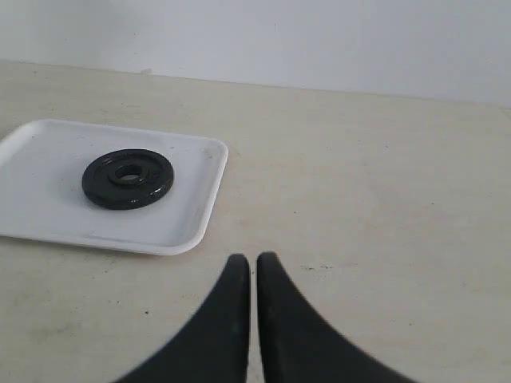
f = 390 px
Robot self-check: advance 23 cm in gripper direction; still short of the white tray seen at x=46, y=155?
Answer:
Yes.
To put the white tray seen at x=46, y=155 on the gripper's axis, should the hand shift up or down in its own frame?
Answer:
Down.
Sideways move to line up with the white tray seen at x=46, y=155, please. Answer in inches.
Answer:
9.3 in to the left.
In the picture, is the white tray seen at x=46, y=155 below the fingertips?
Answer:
No.
